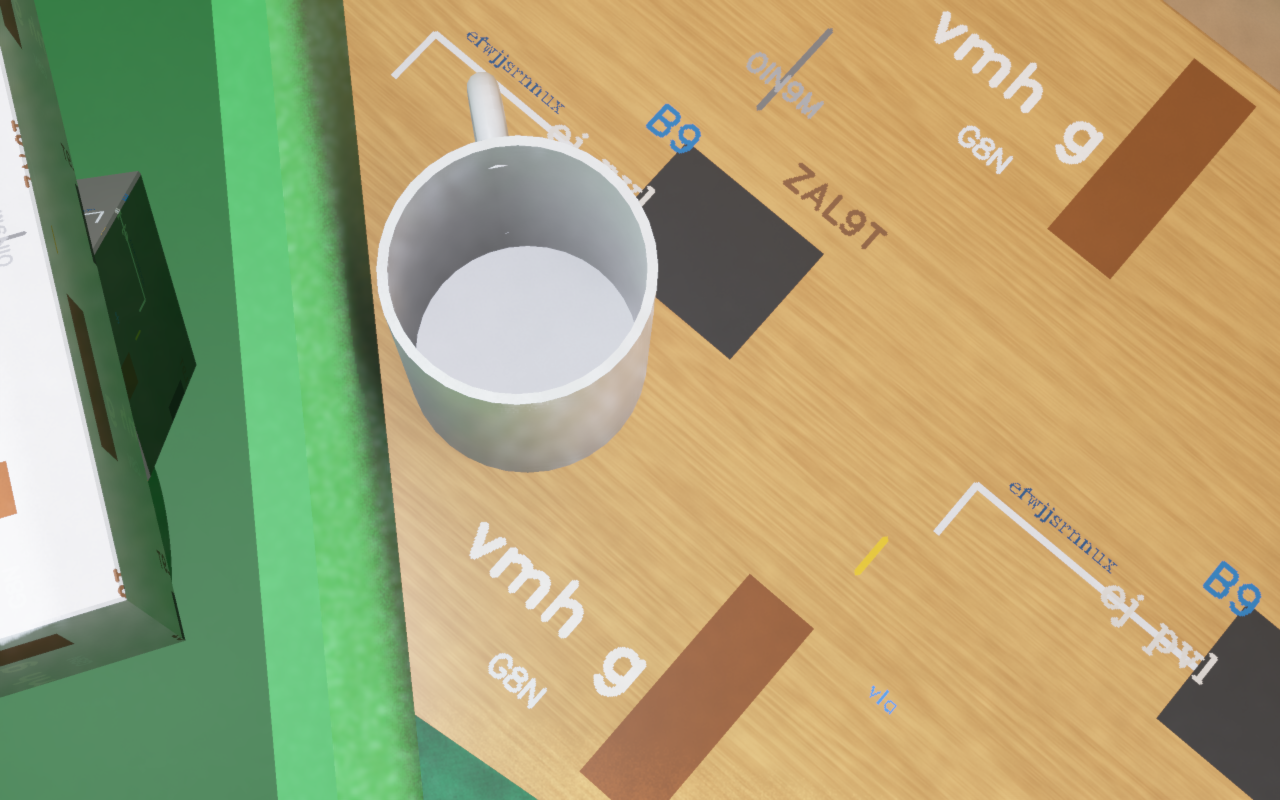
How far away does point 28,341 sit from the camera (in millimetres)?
440

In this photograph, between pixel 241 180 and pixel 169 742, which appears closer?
pixel 241 180

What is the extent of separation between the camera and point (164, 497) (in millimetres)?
625

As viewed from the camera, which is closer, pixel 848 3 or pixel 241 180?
pixel 241 180

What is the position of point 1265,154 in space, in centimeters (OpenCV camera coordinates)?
(22.0, -8.6, 66.9)

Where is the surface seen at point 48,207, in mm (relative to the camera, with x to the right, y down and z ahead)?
(-144, -47, 463)

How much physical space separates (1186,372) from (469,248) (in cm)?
24.8

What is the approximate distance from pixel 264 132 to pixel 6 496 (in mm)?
101

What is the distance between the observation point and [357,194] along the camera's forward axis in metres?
0.632

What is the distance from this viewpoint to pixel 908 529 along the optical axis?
0.634 m

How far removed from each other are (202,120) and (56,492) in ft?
0.842

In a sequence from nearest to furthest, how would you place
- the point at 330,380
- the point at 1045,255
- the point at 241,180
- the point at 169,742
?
the point at 241,180 → the point at 330,380 → the point at 169,742 → the point at 1045,255

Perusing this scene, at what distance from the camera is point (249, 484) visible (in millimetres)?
627

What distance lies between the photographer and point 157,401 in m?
0.548

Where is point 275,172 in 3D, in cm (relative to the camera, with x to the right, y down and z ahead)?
(-8.1, -5.1, 42.4)

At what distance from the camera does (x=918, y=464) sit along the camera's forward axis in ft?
2.097

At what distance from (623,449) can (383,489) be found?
87 millimetres

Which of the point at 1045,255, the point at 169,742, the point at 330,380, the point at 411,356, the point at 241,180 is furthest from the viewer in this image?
the point at 1045,255

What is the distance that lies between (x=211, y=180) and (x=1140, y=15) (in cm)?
33.3

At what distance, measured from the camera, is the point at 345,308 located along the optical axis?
54.0 cm

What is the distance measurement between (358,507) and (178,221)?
18.4 centimetres

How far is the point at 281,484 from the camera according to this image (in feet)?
1.336
